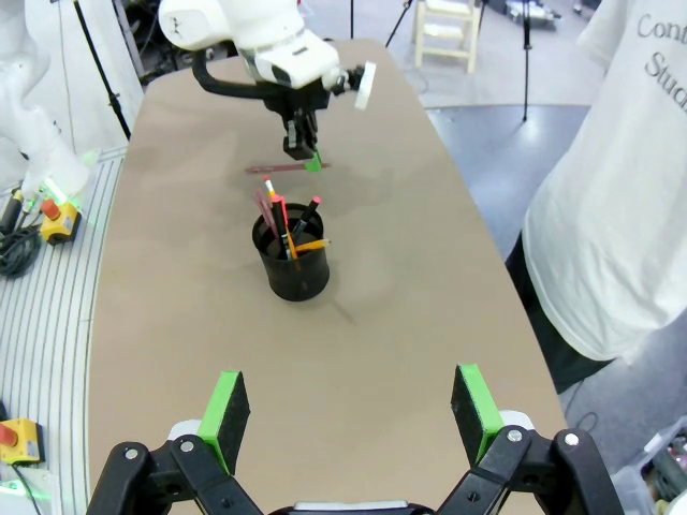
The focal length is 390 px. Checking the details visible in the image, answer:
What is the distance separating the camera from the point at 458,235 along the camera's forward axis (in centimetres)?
54.9

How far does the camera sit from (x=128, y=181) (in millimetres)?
642

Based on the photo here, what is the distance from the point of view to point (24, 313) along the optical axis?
0.648m

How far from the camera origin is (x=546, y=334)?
641mm

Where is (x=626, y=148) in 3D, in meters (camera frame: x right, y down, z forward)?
(0.359, -0.151, 0.387)

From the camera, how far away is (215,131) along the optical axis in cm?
70.1

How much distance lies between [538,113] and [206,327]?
100.80 inches

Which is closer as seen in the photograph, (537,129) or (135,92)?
(135,92)

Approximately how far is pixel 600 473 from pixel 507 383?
1.298 ft

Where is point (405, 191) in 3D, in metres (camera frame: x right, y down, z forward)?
(0.096, -0.118, 0.598)

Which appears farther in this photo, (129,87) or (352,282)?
(129,87)

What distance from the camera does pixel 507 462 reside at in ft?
0.268

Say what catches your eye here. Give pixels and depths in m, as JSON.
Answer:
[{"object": "holder", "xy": [292, 265], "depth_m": 0.434}]

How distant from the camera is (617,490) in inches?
37.52

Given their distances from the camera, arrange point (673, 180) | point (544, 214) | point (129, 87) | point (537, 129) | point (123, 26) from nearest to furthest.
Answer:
point (673, 180)
point (544, 214)
point (129, 87)
point (537, 129)
point (123, 26)

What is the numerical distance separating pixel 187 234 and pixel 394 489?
18.05 inches

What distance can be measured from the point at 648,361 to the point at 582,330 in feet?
3.971

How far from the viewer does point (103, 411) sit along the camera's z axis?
0.421 meters
